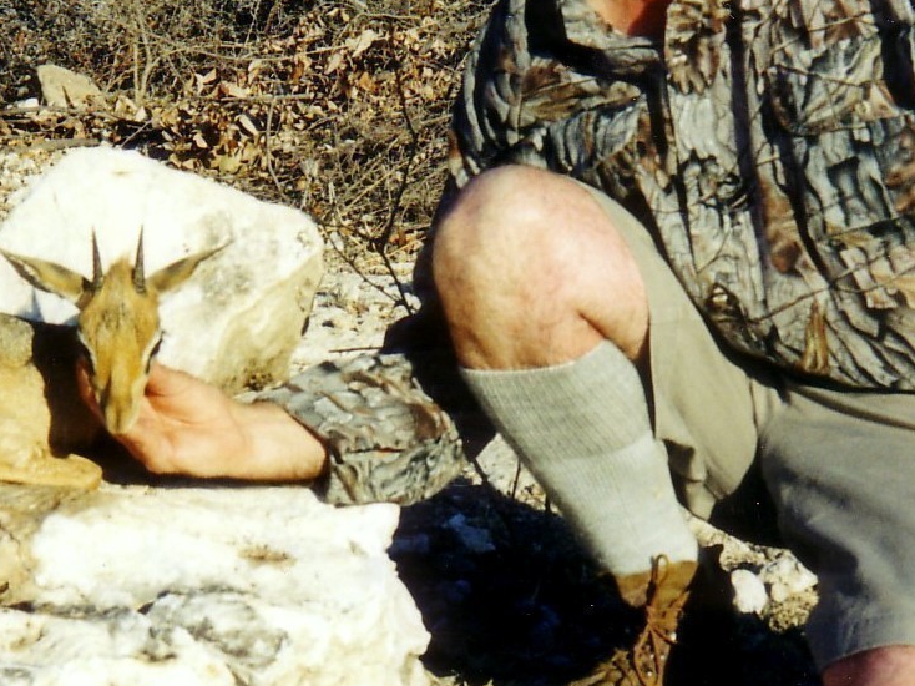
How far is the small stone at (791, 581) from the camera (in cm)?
432.8
